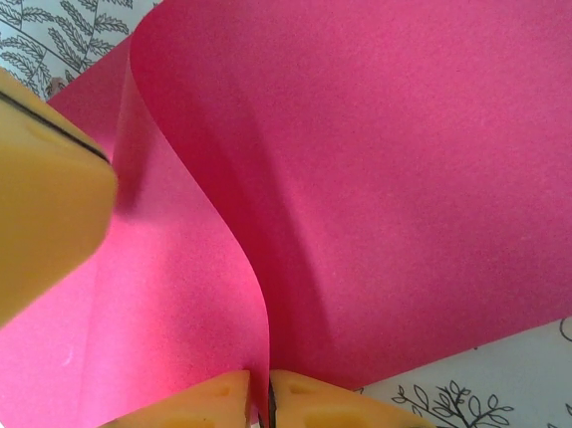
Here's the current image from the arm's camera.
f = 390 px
<question>How far sideways must you move the gripper to be aligned with the pink sheet at (x=376, y=148)? Tell me briefly.</question>
<answer>About 2.2 cm to the right.</answer>
<question>vertical offset, wrist-cam image, gripper line to the pink sheet at (x=376, y=148)
Tell me briefly.</question>
<answer>5.5 cm up.</answer>
<question>how far forward along the gripper's axis is the pink sheet at (x=376, y=148) relative to the finger tips
Tell me briefly.</question>
<answer>Approximately 0.7 cm.</answer>
